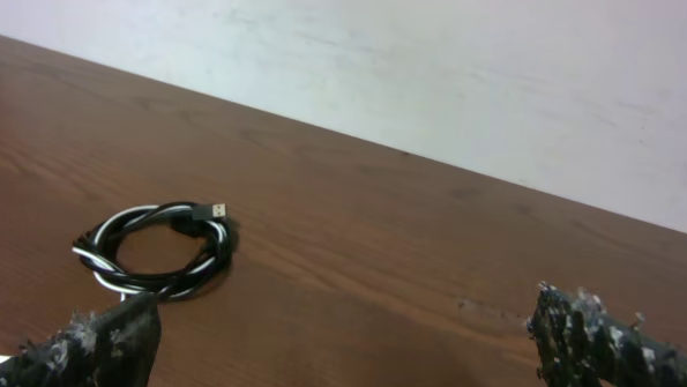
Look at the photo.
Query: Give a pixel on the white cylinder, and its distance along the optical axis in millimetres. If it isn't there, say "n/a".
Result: n/a
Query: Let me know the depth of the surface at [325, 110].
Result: Close to 620 mm.
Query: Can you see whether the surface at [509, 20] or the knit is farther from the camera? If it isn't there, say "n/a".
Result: n/a
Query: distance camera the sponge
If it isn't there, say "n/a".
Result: n/a
